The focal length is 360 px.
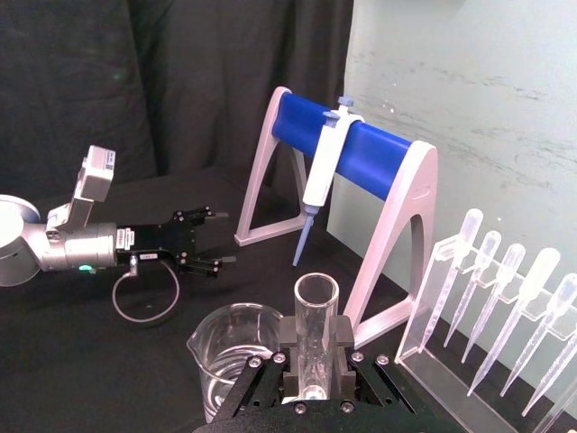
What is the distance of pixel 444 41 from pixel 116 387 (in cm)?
81.2

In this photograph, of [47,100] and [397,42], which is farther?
[397,42]

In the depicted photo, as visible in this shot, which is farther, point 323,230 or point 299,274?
point 323,230

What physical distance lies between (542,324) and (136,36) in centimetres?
81.1

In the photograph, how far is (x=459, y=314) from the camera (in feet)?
1.24

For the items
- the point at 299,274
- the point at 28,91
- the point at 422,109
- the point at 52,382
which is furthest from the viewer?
the point at 422,109

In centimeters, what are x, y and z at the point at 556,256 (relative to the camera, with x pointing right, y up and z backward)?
(21.7, -3.2, -28.4)

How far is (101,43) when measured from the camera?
0.67 m

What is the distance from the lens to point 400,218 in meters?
0.38

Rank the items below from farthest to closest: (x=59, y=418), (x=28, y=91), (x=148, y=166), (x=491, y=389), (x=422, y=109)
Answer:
(x=148, y=166), (x=422, y=109), (x=28, y=91), (x=491, y=389), (x=59, y=418)

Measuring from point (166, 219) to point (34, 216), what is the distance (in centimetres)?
29.1

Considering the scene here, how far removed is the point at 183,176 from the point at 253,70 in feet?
1.01

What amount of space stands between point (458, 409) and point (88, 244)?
472mm

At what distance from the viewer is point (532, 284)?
0.30 metres

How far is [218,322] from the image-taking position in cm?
35.8

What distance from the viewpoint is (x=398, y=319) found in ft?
1.66

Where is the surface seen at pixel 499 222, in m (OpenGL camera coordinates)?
(0.430, -0.010, -0.714)

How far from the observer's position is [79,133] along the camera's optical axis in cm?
73.3

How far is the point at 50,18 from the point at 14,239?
0.46 metres

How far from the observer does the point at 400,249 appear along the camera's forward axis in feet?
3.15

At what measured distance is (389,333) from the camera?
0.50 meters

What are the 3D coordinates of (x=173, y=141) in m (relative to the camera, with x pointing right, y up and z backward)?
(-0.277, 0.185, -0.859)

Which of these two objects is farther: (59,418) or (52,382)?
(52,382)
